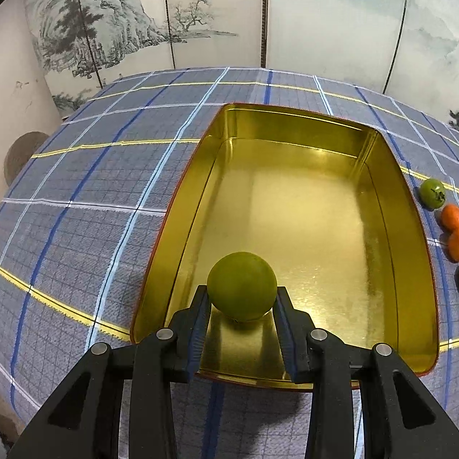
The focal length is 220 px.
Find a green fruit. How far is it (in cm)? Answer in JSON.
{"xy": [242, 283], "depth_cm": 9.9}
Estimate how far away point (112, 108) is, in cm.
33.2
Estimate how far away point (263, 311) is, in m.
0.10
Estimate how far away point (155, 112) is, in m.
0.30
